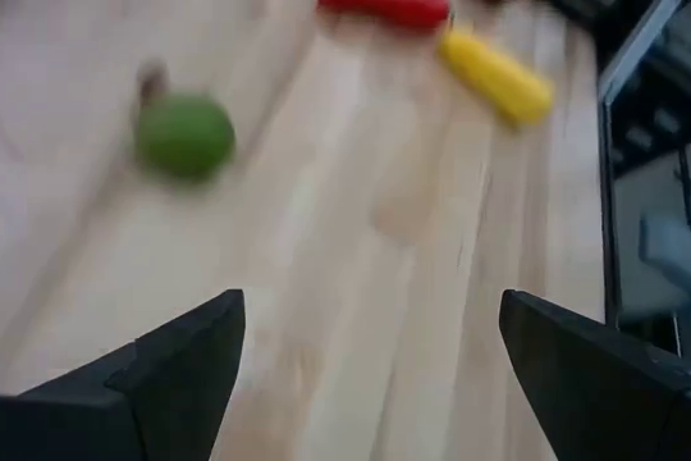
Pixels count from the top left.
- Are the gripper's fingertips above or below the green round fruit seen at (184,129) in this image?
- Below.
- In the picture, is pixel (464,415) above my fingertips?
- No.
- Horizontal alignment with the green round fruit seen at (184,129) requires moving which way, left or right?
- Left.
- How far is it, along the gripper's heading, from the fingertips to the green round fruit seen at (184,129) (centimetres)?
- 12.2 centimetres.
